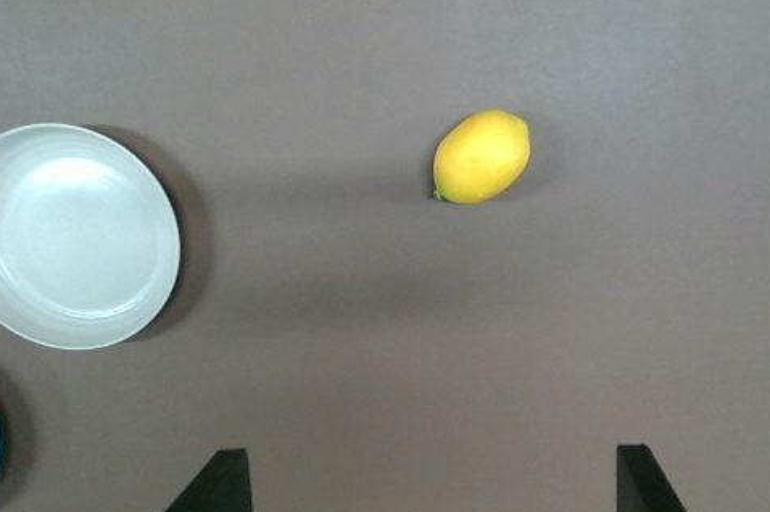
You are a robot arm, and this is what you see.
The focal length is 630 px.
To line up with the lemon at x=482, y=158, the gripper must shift right.
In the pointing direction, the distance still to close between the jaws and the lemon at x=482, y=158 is 321mm.
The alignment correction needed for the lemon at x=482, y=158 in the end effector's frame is 19mm right and 76mm up.
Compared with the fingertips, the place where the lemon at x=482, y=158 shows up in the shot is higher.
